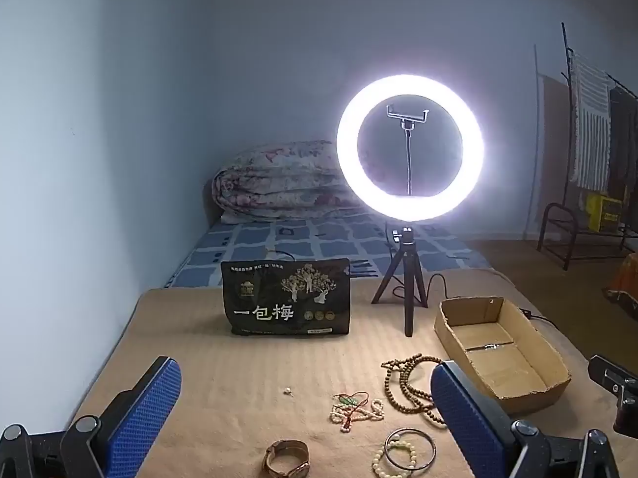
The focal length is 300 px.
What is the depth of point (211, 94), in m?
1.28
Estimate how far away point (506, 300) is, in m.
0.52
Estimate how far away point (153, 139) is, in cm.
74.3
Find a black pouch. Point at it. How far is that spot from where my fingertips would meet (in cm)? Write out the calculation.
Where the fingertips would meet: at (301, 354), depth ≈ 13.1 cm
Black pouch: at (286, 297), depth ≈ 55.3 cm
Forward = object depth - fingertip depth = 55.3 - 13.1 = 42.2 cm
Right of the fingertips ≈ -2.8 cm
Down from the fingertips ≈ 0.5 cm
Total distance = √(forward² + right² + down²) = √(42.2² + (-2.8)² + 0.5²) = 42.3 cm
